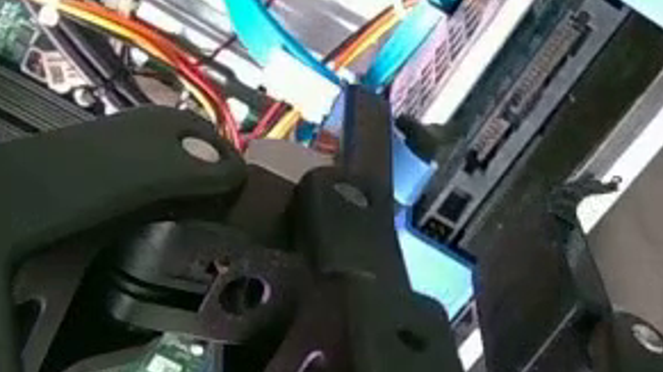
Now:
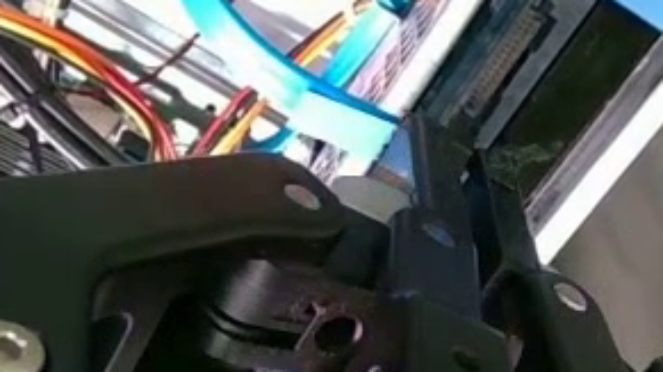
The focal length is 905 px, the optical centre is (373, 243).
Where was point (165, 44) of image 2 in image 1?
[220, 28]
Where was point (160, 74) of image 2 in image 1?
[216, 56]
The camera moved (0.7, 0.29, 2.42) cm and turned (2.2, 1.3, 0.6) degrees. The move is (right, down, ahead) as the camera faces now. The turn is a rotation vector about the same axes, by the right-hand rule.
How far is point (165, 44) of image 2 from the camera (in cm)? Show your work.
In image 1: (220, 28)
Lens distortion: small
With the camera's turn undone = (220, 28) rotated by (-2.2, -1.3, -0.6) degrees = (198, 65)
Disparity in x = 198 - 165 = 33 px
Pixels from centre = 198 - 373 = -175 px
Depth = (focal length × move right - pixels from centre × move ahead) / disparity = (905 × 0.7 - (-175) × 2.42) / 33 = (633.5 - (-423.5)) / 33 = 1057 / 33 = 32.0 cm
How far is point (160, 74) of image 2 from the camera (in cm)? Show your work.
In image 1: (216, 56)
Lens distortion: small
With the camera's turn undone = (216, 56) rotated by (-2.2, -1.3, -0.6) degrees = (194, 93)
Disparity in x = 194 - 160 = 34 px
Pixels from centre = 194 - 373 = -179 px
Depth = (focal length × move right - pixels from centre × move ahead) / disparity = (905 × 0.7 - (-179) × 2.42) / 34 = (633.5 - (-433.18)) / 34 = 1066.68 / 34 = 31.4 cm
